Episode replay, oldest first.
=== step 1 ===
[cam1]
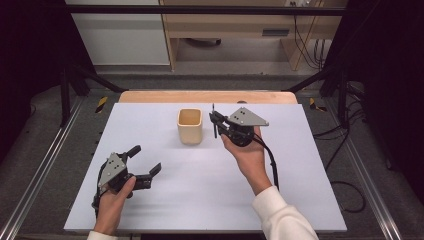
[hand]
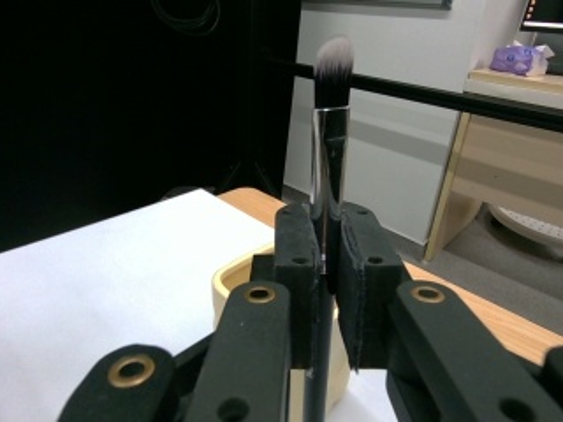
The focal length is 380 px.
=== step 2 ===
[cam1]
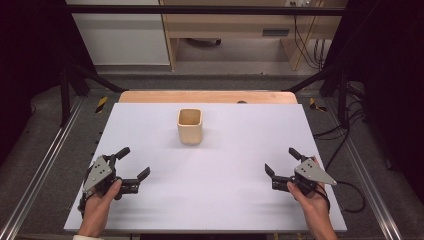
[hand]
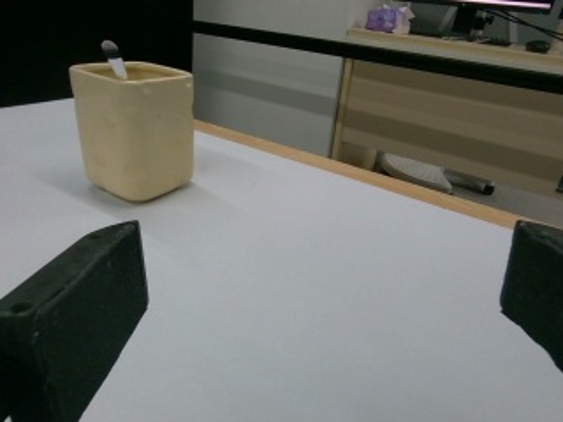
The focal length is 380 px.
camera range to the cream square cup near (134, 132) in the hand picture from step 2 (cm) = 31.0
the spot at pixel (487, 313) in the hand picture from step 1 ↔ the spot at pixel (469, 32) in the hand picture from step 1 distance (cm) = 103.7
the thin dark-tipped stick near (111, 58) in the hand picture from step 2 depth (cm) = 27.8
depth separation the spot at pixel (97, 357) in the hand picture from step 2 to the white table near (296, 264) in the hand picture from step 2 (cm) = 22.3
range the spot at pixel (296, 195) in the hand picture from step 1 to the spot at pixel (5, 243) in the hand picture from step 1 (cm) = 115.1
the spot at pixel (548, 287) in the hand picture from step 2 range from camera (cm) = 7.9
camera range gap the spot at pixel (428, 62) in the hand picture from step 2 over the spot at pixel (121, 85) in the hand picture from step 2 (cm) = 70.9
